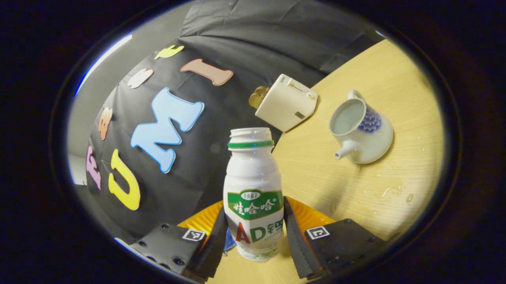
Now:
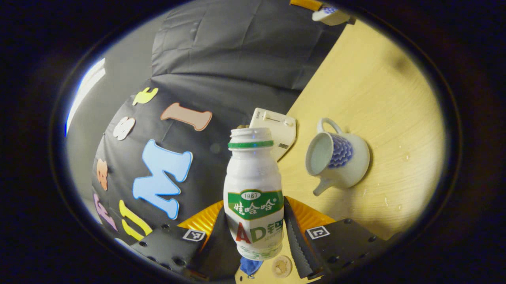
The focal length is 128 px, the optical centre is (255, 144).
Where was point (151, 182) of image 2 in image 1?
[154, 129]
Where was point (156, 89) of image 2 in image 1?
[182, 46]
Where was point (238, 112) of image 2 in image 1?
[260, 77]
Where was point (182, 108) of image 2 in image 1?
[204, 64]
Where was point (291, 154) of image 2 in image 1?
[306, 125]
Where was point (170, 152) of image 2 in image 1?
[182, 100]
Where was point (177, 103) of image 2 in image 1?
[200, 59]
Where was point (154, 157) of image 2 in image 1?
[164, 105]
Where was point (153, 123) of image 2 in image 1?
[171, 74]
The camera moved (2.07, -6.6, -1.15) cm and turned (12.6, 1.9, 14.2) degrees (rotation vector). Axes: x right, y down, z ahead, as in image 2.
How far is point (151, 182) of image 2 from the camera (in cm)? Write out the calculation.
Match in image 1: (154, 129)
Lens distortion: too large to triangulate
Depth by eye ≈ 43.1 cm
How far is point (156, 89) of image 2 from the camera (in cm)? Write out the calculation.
Match in image 1: (182, 46)
Lens distortion: too large to triangulate
Depth by eye ≈ 69.8 cm
